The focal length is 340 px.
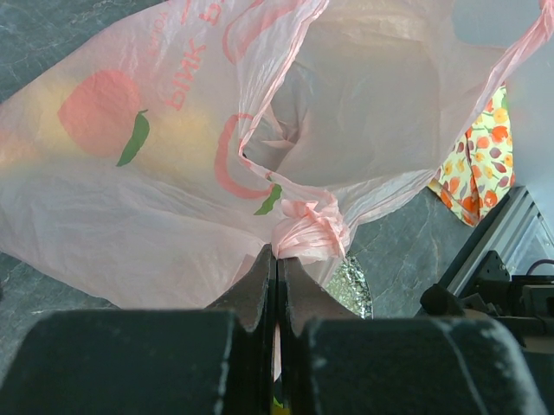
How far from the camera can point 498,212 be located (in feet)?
2.262

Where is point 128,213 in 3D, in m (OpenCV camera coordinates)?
(-0.125, 0.004, 0.275)

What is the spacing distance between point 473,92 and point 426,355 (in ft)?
1.013

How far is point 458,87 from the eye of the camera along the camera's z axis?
290 millimetres

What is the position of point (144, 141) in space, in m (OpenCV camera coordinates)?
(-0.107, -0.053, 0.265)

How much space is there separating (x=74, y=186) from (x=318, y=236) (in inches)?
9.29

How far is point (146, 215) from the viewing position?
27.2cm

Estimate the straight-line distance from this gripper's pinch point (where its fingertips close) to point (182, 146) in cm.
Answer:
14.8

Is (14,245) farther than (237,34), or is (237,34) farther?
(14,245)

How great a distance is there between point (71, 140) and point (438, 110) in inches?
12.27

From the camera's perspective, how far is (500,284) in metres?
0.552

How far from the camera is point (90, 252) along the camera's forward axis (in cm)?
27.6

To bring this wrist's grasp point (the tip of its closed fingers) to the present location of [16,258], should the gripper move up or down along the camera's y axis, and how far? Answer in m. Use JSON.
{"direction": "down", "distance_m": 0.023}

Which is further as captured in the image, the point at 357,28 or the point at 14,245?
the point at 357,28

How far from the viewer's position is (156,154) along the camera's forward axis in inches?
10.44

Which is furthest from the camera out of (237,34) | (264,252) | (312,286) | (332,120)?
(332,120)

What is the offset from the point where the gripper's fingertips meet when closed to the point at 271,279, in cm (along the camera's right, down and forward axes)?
(-0.2, 0.3, -4.4)

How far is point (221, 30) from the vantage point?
24.3cm

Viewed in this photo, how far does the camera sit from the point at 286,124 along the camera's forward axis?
44.7cm

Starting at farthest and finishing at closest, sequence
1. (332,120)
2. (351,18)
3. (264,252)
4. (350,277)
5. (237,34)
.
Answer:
(350,277), (332,120), (351,18), (237,34), (264,252)

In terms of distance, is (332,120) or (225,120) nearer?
(225,120)

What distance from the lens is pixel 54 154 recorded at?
0.892ft

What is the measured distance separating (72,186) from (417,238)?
1.586ft

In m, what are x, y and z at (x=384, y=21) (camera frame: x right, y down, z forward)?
(0.099, -0.181, 0.325)

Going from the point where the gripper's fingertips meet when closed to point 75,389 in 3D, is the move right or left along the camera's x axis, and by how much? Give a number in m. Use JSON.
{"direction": "left", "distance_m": 0.016}

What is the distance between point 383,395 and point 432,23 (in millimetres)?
359

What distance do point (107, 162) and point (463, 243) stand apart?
582 mm
